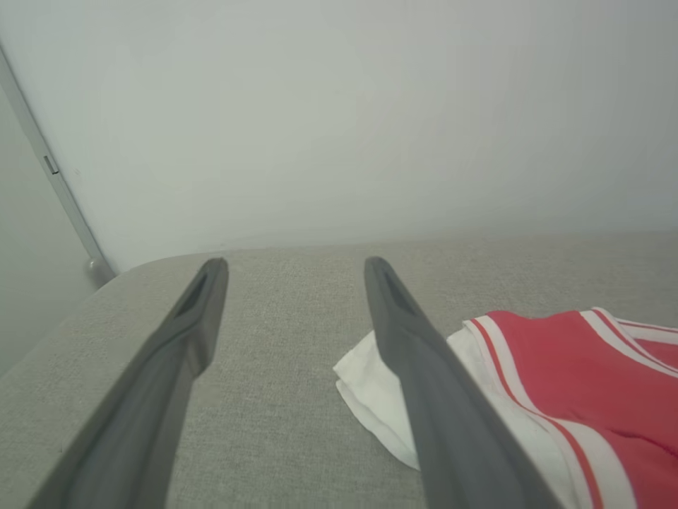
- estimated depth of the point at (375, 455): 19 centimeters.
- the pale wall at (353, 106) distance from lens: 51 centimeters.
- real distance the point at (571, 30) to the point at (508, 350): 43 centimeters.
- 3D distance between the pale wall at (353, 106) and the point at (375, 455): 45 centimeters.
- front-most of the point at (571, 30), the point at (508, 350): The point at (508, 350).
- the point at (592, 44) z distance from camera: 44 centimeters.
